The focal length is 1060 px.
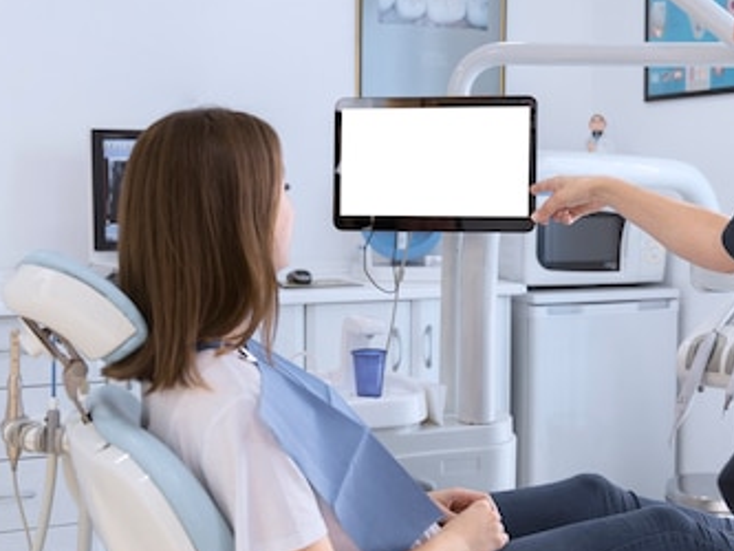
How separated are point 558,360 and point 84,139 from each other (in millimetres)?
1477

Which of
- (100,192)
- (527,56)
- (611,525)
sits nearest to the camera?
(611,525)

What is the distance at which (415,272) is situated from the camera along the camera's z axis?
10.3ft

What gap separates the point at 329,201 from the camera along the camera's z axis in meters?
3.28

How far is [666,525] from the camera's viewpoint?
134cm

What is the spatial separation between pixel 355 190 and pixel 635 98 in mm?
2078

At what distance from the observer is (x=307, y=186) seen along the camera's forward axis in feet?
10.7

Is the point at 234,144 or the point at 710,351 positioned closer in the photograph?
the point at 234,144

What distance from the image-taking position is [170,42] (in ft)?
10.2

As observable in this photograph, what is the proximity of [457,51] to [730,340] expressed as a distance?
5.74ft

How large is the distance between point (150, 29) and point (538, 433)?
1.59 m

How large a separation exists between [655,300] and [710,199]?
72cm

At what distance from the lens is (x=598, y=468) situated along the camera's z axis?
3091 millimetres

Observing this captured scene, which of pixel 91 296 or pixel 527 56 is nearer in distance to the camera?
pixel 91 296

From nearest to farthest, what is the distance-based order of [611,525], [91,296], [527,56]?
[91,296] < [611,525] < [527,56]

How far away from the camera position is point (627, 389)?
10.2 feet

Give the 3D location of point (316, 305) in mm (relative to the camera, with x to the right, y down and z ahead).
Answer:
(-130, 77, 2784)

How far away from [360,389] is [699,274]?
2.22 ft

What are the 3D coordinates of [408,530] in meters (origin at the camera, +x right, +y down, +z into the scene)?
(0.05, 0.30, 1.26)

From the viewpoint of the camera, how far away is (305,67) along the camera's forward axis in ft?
10.7

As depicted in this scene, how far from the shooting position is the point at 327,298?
9.05 feet

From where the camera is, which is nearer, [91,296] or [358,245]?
[91,296]

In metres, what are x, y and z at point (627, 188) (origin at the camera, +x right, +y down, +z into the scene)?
(0.40, -0.13, 1.60)
